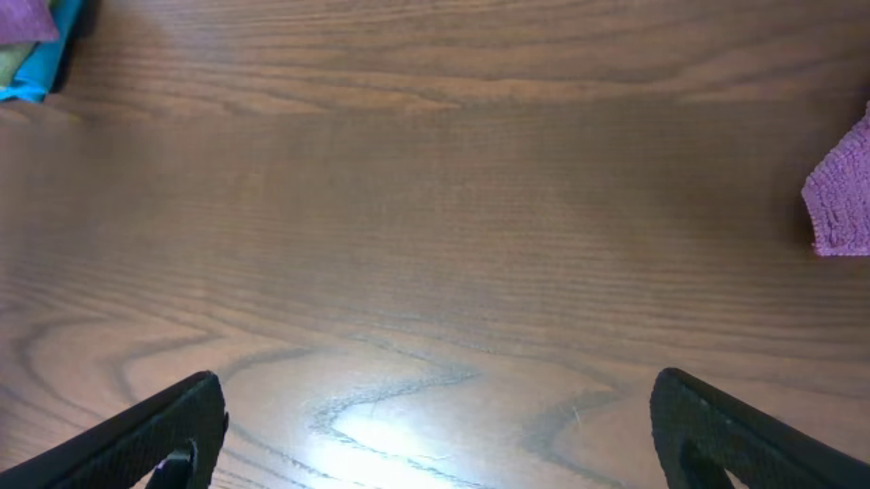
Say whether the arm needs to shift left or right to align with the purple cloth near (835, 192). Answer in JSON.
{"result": "right"}
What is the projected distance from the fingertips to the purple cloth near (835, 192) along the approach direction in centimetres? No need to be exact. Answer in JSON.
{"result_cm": 15}
